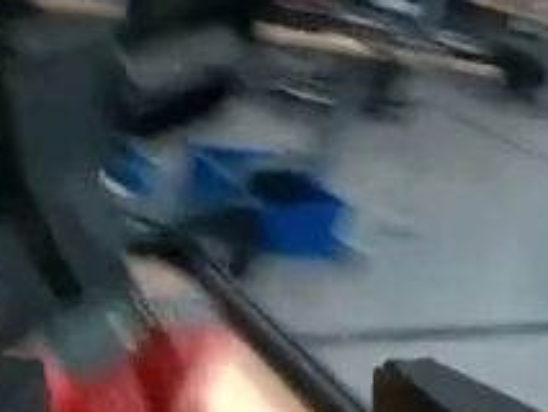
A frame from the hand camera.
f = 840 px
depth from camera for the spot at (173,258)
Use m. It's about 0.614 meters away.
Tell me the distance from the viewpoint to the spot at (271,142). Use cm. Depth: 356.3 centimeters.
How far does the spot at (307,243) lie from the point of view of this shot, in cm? The camera is 292.4 centimeters from the spot at (307,243).
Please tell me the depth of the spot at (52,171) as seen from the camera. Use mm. Approximately 155 millimeters.
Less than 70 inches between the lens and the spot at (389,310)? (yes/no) no
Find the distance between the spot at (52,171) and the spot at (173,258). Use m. About 0.463 meters, straight-line.
